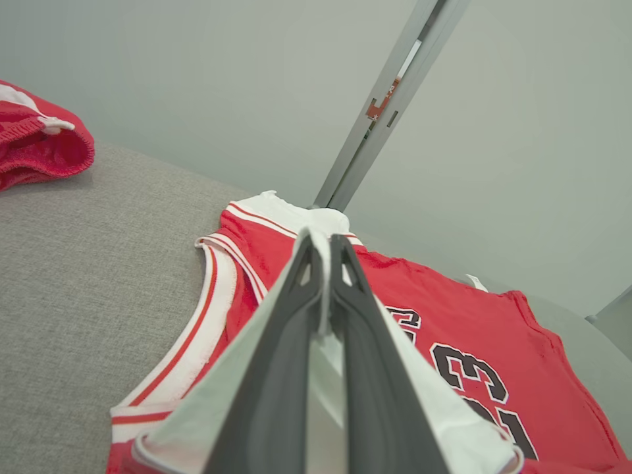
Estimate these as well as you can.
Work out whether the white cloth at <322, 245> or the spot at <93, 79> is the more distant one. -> spot at <93, 79>
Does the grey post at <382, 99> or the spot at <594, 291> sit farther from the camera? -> spot at <594, 291>
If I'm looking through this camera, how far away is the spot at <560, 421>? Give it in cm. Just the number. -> 29.0
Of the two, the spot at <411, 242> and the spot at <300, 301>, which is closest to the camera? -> spot at <300, 301>
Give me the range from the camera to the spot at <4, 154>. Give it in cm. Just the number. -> 21.5
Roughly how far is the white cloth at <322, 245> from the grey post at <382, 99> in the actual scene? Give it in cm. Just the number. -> 59.9
